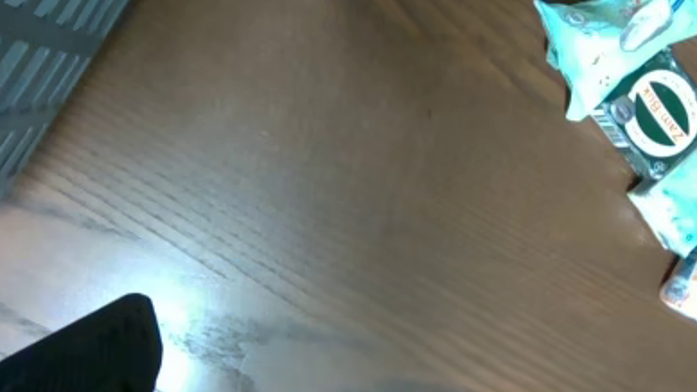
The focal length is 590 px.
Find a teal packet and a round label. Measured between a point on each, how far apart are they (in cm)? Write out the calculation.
Teal packet: at (608, 31), depth: about 35.5 cm
Round label: at (665, 123), depth: about 37.6 cm
Offset across the image: about 7.1 cm
Depth offset = 37.6 - 35.5 = 2.1 cm
Distance = sqrt(offset across the image^2 + depth offset^2) = sqrt(7.1^2 + 2.1^2) = 7.4 cm
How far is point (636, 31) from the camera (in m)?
0.359
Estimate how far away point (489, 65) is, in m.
0.373
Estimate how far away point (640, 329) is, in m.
0.399
